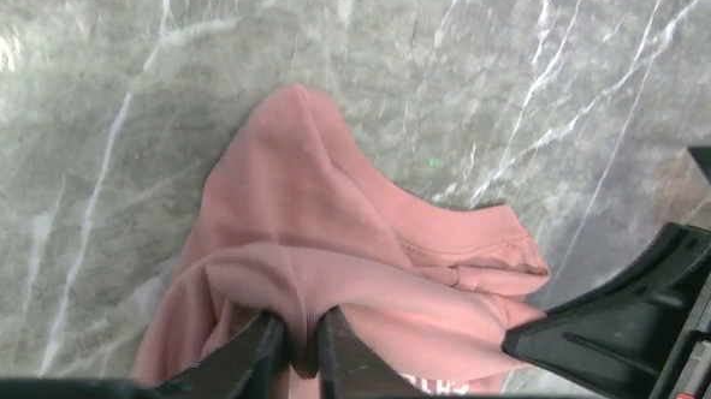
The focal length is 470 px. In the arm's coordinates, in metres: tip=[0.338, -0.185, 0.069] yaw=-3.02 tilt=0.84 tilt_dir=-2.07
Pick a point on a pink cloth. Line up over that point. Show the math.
Pink cloth: at (303, 232)
Where the gripper would land: (305, 304)
Gap right in the picture: about 0.017 m
Gap up in the picture: about 0.016 m
Picture right, in the arm's axes = (cos(yaw), sin(yaw)) = (cos(-3.02), sin(-3.02)) = (-0.993, -0.121)
Picture up, in the arm's axes = (-sin(yaw), cos(yaw)) = (0.121, -0.993)
Move = gap right * picture right + gap up * picture up = 0.017 * (-0.993, -0.121) + 0.016 * (0.121, -0.993) = (-0.015, -0.018) m
New position = tip + move = (0.338, -0.185) + (-0.015, -0.018) = (0.323, -0.203) m
Length of the move = sqrt((-0.015)^2 + (-0.018)^2) = 0.023 m
Lined up before moving (within 0.02 m)? 0.023 >= 0.02, so no
